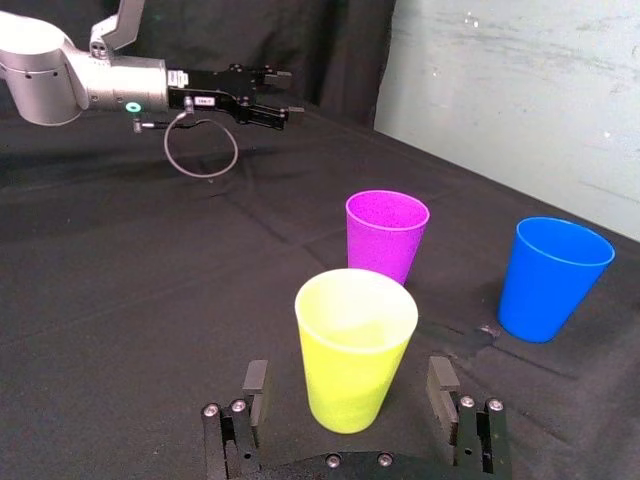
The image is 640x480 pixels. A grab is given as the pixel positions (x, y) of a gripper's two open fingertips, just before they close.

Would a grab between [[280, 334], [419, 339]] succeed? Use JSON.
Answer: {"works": true}

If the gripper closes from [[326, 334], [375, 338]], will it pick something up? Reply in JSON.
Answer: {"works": false, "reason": "too_narrow"}

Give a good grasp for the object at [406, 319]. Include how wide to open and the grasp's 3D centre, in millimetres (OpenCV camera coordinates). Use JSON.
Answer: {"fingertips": [[277, 332], [427, 356]], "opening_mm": 85, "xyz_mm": [15, 55, 220]}

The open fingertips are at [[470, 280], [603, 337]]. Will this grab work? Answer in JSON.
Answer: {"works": false, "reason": "slips"}

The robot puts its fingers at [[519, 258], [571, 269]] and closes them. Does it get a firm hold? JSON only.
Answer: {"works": false, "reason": "too_narrow"}

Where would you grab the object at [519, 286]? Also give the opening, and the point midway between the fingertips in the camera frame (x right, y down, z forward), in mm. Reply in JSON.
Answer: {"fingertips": [[491, 251], [611, 297]], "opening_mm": 85, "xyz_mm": [167, 20, 292]}

